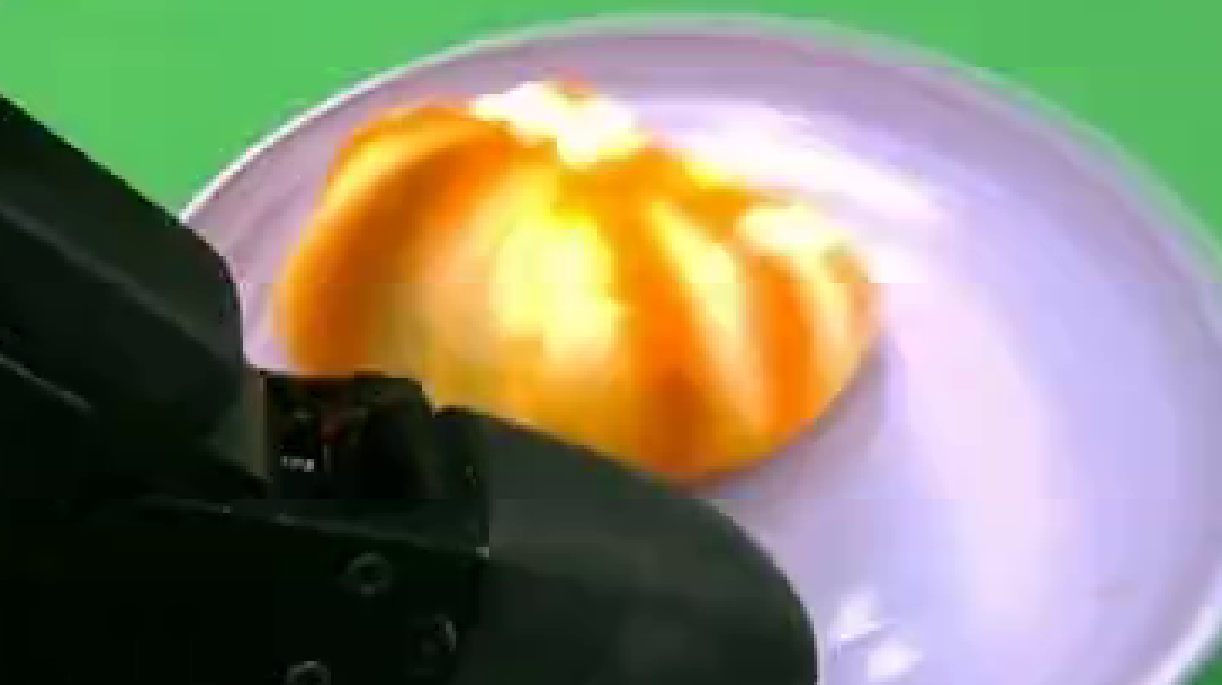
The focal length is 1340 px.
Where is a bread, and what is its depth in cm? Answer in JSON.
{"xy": [575, 271], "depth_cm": 22.3}
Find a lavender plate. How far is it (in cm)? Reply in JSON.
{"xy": [1065, 517], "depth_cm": 21.7}
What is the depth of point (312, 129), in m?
0.287
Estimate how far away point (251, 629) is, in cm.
9.8
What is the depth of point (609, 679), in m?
0.108
